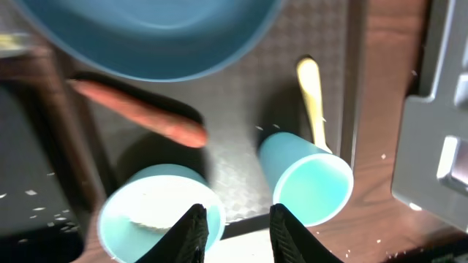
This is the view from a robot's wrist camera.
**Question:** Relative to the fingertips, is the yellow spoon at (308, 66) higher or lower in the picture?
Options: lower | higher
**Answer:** higher

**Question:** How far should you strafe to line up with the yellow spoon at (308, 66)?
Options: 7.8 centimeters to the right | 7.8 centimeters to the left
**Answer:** 7.8 centimeters to the right

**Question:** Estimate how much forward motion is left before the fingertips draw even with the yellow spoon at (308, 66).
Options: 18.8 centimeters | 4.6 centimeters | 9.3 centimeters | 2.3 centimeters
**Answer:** 18.8 centimeters

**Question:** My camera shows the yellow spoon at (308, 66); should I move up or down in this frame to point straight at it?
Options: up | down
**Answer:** up

